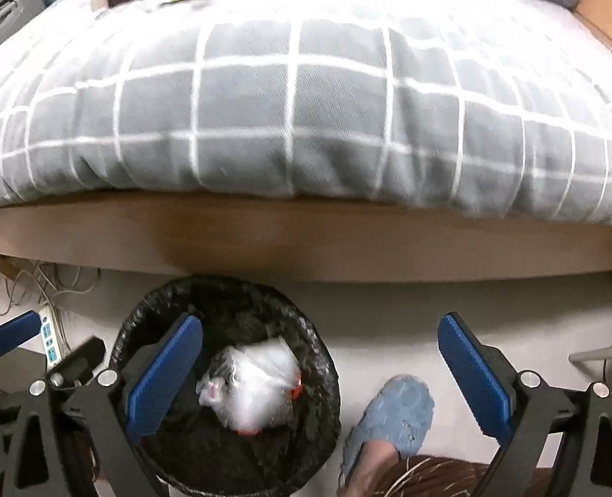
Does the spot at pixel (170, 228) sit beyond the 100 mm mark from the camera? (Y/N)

Y

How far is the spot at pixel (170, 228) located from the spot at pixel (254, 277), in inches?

approximately 5.2 in

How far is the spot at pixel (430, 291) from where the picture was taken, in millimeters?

approximately 604 mm

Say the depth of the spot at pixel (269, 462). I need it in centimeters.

approximately 30.1 cm

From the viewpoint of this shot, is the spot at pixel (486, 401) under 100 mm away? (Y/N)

Y

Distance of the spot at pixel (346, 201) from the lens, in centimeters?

approximately 19.5 cm

